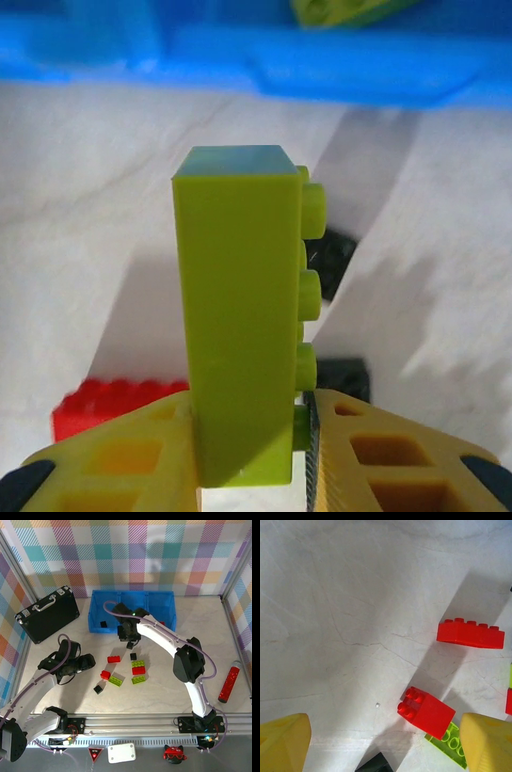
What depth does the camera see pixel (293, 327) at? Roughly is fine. 7cm
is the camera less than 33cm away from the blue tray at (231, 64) yes
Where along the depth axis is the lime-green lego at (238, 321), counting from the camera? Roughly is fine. 7cm
